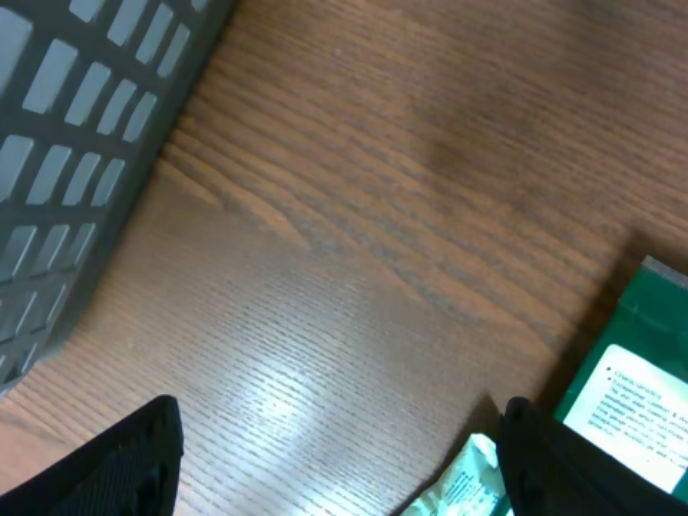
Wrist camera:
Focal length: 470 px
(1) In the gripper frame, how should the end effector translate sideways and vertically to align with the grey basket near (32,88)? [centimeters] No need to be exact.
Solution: 10 left, 6 up
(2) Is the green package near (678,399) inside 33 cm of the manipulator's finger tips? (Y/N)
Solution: Y
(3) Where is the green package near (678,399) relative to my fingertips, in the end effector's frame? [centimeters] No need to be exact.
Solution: 15 right, 8 down, 9 forward
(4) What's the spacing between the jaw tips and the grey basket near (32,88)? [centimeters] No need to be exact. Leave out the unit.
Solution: 15
